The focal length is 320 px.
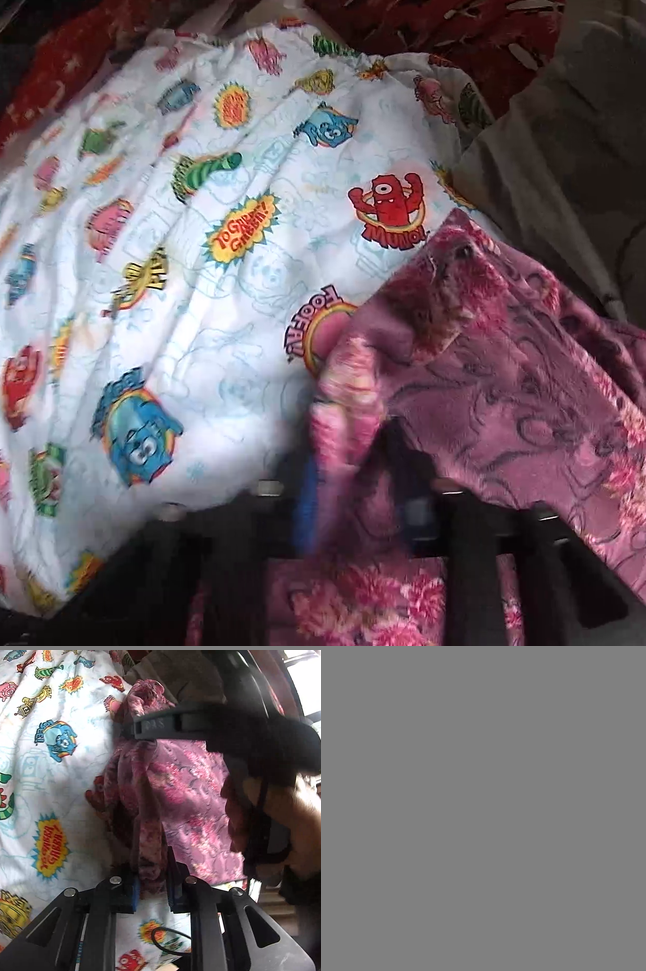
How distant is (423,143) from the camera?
0.174m

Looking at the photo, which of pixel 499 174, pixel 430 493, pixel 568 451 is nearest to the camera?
pixel 430 493

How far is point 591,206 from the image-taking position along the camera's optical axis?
0.116m

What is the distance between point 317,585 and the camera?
9.0 cm

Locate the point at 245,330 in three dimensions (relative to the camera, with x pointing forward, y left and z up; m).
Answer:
(0.131, 0.033, -0.003)

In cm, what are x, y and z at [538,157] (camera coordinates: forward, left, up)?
(13.0, -11.6, 9.5)

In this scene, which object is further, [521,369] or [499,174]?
[499,174]

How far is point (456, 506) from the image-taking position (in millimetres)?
67

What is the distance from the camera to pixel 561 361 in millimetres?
108

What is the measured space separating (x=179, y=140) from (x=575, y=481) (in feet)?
0.982

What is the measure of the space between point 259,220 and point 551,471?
177mm

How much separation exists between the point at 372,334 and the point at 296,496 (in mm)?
60

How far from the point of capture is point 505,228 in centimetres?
15.4

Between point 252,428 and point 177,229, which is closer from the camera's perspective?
point 252,428

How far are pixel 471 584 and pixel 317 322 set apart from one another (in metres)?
0.107

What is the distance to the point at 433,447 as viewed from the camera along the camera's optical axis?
0.352 feet

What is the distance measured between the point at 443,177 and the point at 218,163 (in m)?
0.136

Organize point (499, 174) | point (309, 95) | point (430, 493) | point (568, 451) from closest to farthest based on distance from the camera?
1. point (430, 493)
2. point (568, 451)
3. point (499, 174)
4. point (309, 95)

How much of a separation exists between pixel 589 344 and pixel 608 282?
0.044 meters

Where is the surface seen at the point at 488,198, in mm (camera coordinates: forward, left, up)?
(157, -93, 73)

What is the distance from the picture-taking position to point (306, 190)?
6.26 inches

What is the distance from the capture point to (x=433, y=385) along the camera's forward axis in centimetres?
11.5
